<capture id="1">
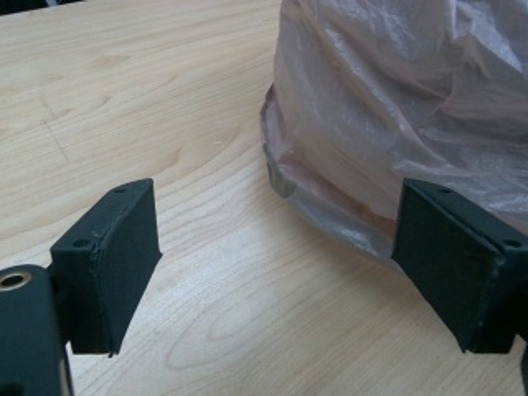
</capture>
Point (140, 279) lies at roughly 9.0 centimetres from the camera.
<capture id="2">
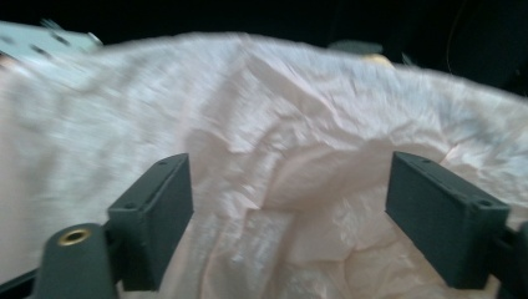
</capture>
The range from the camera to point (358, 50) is 149.5 centimetres.
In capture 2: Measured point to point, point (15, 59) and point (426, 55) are 163.3 centimetres apart.
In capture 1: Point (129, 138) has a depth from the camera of 25.9 centimetres.
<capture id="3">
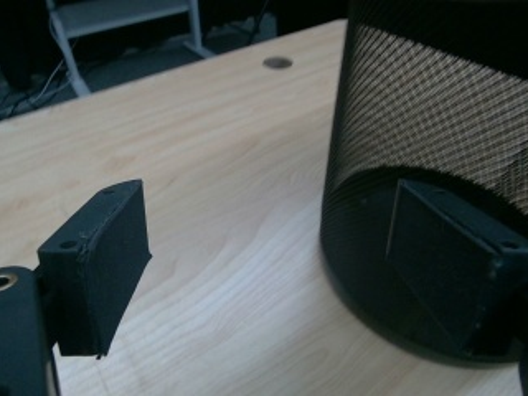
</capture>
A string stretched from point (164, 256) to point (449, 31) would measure 25.2 centimetres.
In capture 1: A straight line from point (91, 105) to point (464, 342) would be 29.6 centimetres long.
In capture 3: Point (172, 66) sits 203.3 centimetres from the camera.
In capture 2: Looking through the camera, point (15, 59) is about 21.8 centimetres away.
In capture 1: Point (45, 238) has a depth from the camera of 19.4 centimetres.
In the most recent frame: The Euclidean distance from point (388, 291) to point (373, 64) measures 13.6 centimetres.
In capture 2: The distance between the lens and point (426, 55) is 139.9 centimetres.
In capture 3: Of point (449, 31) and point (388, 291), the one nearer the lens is point (449, 31).
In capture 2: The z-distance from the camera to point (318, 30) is 132.9 centimetres.
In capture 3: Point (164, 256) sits 30.3 centimetres from the camera.
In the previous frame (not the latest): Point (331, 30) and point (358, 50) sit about 23.2 centimetres from each other.
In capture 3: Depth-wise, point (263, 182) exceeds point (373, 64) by 20.3 centimetres.
